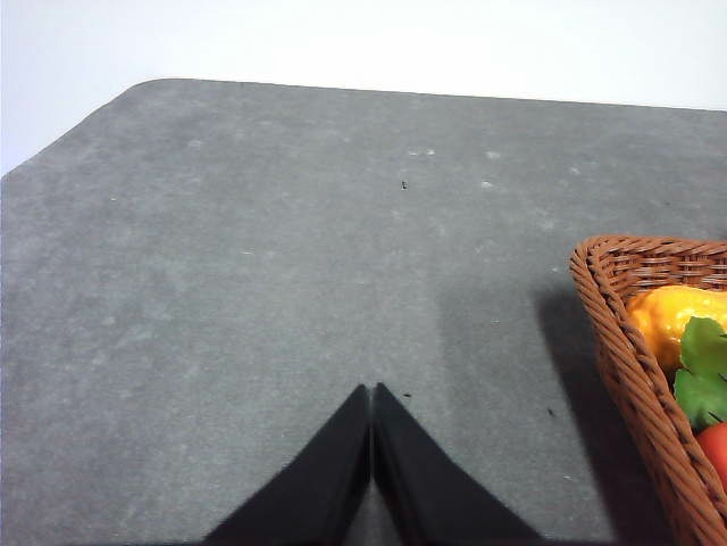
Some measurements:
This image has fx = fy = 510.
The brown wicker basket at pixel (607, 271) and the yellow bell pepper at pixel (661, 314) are 0.042 m apart.
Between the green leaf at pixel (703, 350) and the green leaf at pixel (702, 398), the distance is 0.021 m.
